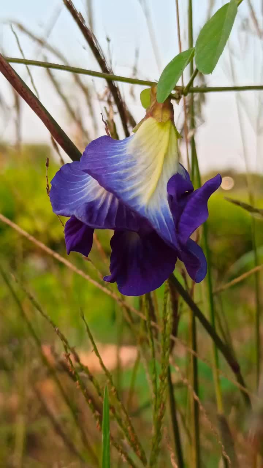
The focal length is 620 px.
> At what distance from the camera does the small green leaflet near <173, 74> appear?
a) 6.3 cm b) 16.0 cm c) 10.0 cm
b)
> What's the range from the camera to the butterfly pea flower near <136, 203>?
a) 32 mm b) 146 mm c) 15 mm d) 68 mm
b)
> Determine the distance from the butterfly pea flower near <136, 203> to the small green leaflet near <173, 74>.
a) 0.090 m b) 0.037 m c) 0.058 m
b)
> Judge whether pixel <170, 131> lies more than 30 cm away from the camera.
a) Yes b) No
b)
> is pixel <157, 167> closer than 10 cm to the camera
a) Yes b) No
b)
